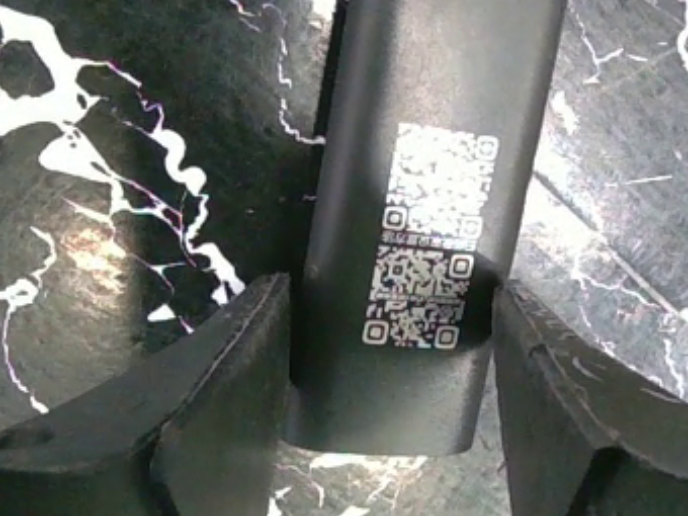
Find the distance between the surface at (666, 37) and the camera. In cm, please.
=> 15.2
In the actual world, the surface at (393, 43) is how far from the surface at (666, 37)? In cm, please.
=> 6.2
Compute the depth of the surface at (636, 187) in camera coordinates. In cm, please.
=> 15.9
